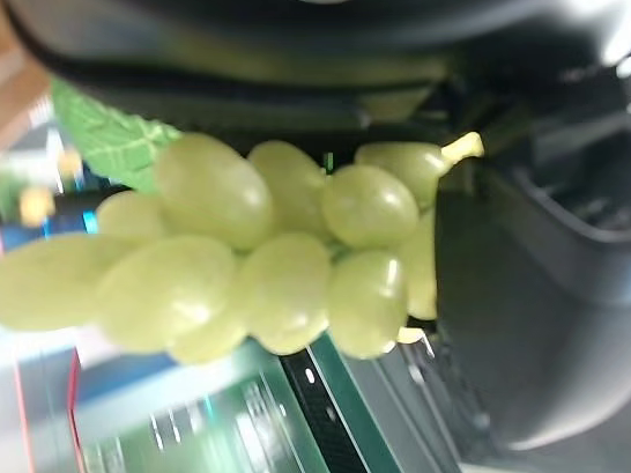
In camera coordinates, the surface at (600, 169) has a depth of 2.0 in.
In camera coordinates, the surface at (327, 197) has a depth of 2.8 in.
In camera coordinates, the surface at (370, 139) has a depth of 2.8 in.
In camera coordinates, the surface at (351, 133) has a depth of 2.7 in.
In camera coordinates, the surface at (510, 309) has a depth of 2.2 in.
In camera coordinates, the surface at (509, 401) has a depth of 2.5 in.
